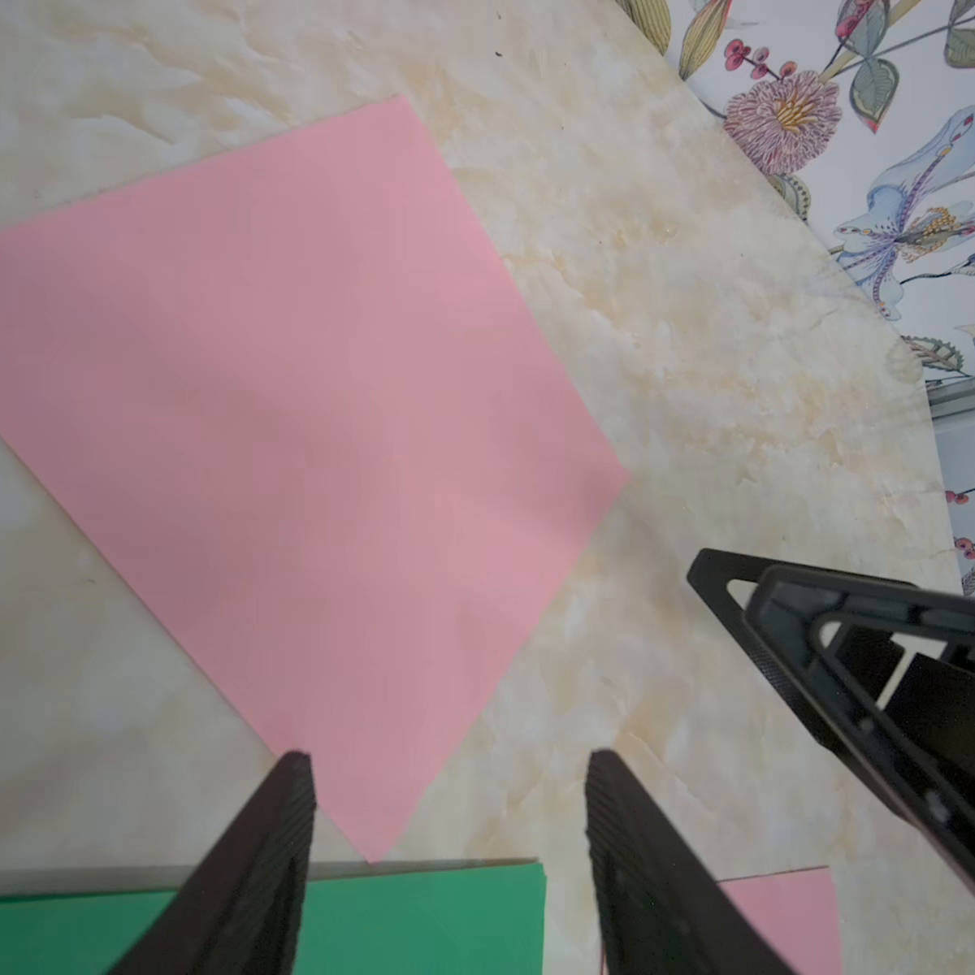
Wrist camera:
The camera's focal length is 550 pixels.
Prompt: In a horizontally flipped, selfie-style version of this photo, is the pink paper at (x=246, y=347) on the right or left? Answer in JSON.
Response: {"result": "right"}

Prompt: If something struck the pink paper at (x=246, y=347) on its left as seen in the photo, would the pink paper at (x=246, y=347) move toward the middle or the edge of the frame? Answer in JSON.
Response: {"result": "the middle"}

